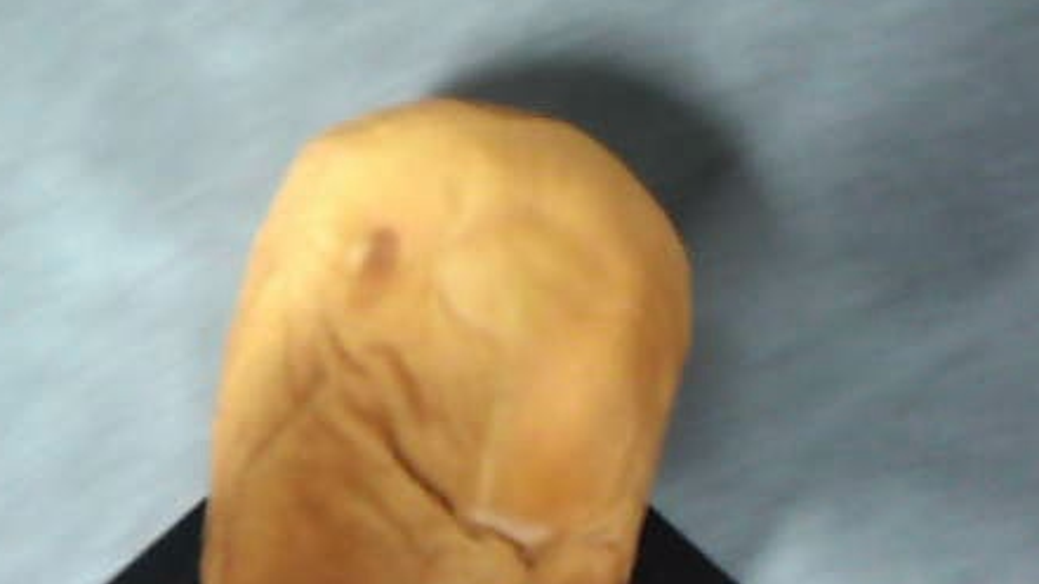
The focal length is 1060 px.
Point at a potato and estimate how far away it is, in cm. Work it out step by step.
Pixel: (441, 460)
Edges: (212, 449), (642, 516)
Span in pixels = √((642 - 212)² + (516 - 449)²) = 435 px
Actual span ≈ 3.9 cm
Distance from the camera = focal length · actual span / span in pixels = 1060 · 3.9 / 435 = 9.5 cm
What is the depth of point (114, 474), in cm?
15.6
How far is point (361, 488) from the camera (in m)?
0.09
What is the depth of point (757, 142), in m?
0.13
